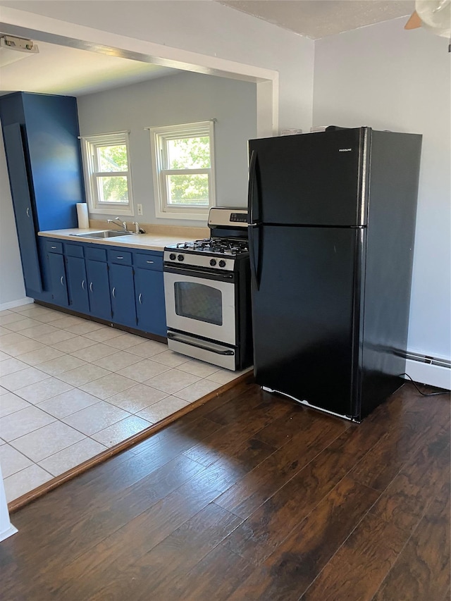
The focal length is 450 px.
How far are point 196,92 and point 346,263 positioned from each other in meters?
2.41

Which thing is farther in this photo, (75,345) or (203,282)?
(75,345)

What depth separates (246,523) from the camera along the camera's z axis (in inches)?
75.5

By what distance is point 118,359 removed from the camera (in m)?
3.70

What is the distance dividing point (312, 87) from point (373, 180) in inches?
51.8

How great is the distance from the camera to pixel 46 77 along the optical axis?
4.03 meters

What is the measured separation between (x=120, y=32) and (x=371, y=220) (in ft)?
5.02

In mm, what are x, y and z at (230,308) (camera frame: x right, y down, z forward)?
(37, 55, 3201)

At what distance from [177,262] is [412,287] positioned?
1.71 m

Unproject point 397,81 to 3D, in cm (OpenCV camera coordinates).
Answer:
(110, -141, 290)

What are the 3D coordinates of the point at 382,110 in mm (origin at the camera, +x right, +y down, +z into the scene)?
(1044, -1257, 2994)

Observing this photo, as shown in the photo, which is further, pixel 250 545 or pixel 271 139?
pixel 271 139

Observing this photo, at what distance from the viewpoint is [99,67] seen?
147 inches

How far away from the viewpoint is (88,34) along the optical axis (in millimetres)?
1942

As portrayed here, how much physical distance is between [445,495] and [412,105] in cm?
228

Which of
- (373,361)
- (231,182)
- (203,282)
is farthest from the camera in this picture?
(231,182)

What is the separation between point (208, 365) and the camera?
3.51 metres

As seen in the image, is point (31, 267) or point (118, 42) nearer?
point (118, 42)

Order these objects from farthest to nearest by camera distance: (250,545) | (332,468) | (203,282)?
(203,282) > (332,468) > (250,545)

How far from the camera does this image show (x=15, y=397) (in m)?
3.07

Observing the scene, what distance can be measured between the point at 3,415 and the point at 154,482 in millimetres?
1249

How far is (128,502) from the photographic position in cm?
205

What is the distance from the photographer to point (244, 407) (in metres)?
2.88
